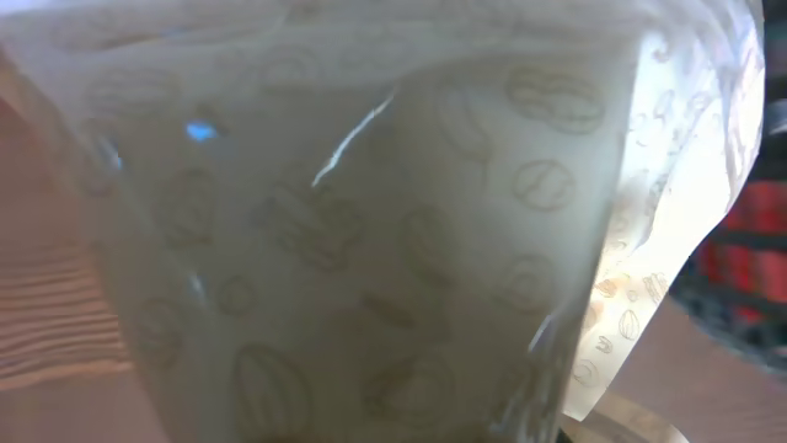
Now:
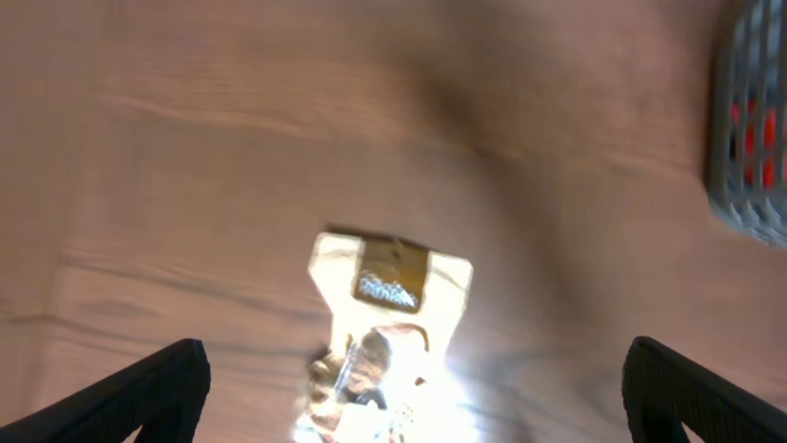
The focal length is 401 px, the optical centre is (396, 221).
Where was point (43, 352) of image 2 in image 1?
out of view
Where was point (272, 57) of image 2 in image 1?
[47, 272]
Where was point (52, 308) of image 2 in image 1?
out of view
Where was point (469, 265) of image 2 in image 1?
out of view
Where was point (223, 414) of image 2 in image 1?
out of view
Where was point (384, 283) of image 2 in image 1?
out of view
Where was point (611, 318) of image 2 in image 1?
out of view
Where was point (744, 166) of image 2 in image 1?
[717, 291]
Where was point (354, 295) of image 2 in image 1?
out of view
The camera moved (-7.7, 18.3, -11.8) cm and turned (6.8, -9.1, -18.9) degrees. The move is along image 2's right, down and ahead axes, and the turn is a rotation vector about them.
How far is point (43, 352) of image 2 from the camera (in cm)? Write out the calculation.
Same point in image 1: out of view, so can't triangulate
Estimated depth ≈ 45.4 cm
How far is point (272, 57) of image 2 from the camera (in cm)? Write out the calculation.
Same point in image 1: (47, 272)
Lens distortion: small
With the camera's turn undone = (47, 272) rotated by (-6.8, 9.1, 18.9) degrees = (139, 217)
Disparity in y = 217 - 57 = 160 px
Pixels from centre = 217 - 221 = -4 px
Depth = (focal length · move down - pixels from centre · move ahead) / disparity = (401 · 18.3 - (-4) · (-11.8)) / 160 = (7338.3 - 47.2) / 160 = 7291.1 / 160 = 45.6 cm
